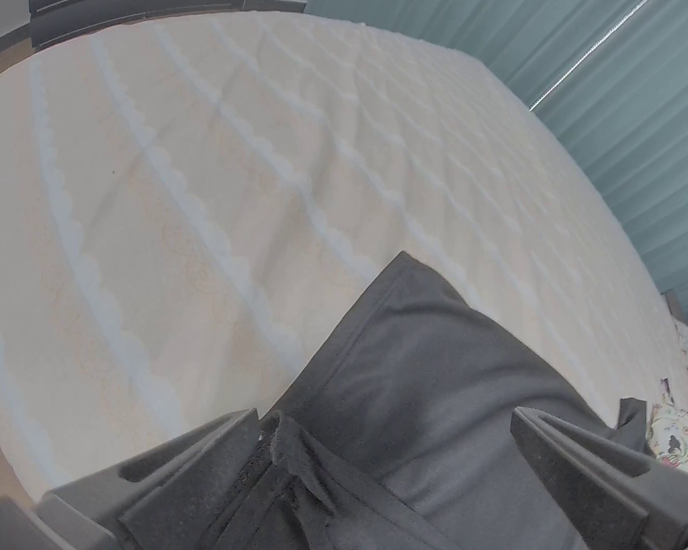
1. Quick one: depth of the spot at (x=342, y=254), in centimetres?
It's roughly 19.8 centimetres from the lens.
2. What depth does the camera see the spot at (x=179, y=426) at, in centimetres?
11.7 centimetres from the camera.
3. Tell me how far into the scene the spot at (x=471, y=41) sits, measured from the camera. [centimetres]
Roughly 101.7 centimetres.
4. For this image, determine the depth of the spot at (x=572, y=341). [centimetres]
About 26.4 centimetres from the camera.
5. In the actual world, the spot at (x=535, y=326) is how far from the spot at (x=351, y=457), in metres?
Roughly 0.236 metres in a straight line.
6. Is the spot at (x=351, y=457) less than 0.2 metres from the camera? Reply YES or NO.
YES
